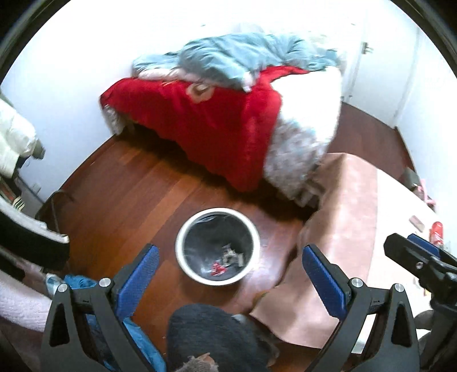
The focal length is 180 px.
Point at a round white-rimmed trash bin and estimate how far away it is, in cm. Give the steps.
Pixel: (182, 229)
Endpoints: (174, 246), (260, 246)
Size in the image = 260 − 174 = 86 px
Real size ≈ 25.9 cm
Distance from the camera = focal length × real size / size in the image = 180 × 25.9 / 86 = 54.2 cm
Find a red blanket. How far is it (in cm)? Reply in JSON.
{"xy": [206, 120], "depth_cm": 71.6}
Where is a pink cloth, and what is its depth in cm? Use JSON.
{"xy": [342, 217], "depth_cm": 37.0}
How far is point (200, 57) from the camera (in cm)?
55.2
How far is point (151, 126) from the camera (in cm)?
96.5
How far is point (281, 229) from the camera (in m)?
0.83
